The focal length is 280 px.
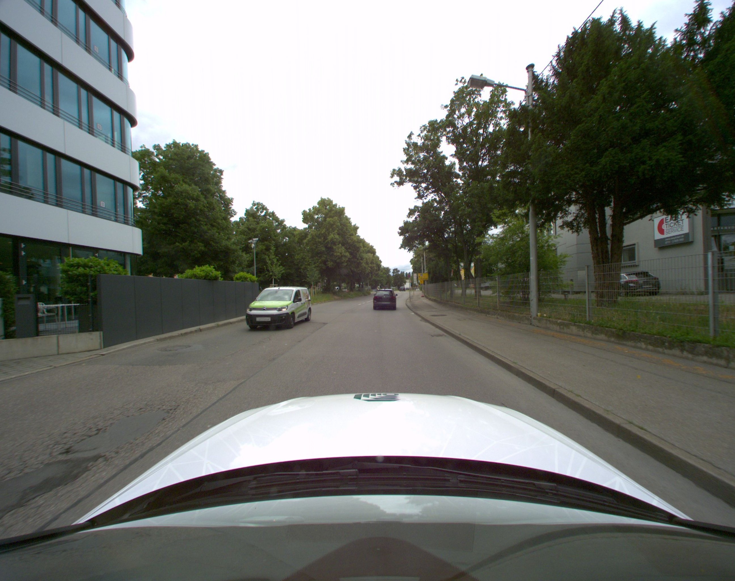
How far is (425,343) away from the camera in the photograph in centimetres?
773

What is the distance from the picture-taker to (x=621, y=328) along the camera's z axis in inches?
229

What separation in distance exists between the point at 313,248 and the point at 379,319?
89.3 feet

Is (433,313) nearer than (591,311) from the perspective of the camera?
No

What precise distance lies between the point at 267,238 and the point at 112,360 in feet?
126

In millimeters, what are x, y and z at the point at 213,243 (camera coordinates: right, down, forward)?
(-14398, -4087, 24963)

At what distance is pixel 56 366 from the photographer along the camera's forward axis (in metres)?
5.67

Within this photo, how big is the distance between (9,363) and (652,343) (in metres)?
13.1

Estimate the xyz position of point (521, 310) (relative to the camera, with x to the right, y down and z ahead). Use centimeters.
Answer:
(573, 83, 1062)

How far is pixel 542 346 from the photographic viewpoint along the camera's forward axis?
6.22 m

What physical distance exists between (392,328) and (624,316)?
22.9ft

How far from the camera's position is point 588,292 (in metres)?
6.94

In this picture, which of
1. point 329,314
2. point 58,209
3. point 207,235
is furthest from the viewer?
point 207,235

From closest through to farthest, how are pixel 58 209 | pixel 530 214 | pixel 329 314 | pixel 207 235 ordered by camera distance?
pixel 530 214
pixel 58 209
pixel 329 314
pixel 207 235

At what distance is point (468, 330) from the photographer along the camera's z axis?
9.08m

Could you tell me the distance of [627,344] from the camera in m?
5.63

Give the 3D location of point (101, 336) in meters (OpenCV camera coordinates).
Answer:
(-7.04, 1.23, 7.14)

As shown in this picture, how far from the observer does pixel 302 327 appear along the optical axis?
37.7ft

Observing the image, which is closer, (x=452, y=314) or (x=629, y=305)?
(x=629, y=305)

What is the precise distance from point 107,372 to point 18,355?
319cm

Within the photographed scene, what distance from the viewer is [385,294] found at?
20.7 metres

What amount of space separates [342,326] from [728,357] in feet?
33.0

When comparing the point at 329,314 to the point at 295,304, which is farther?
the point at 329,314
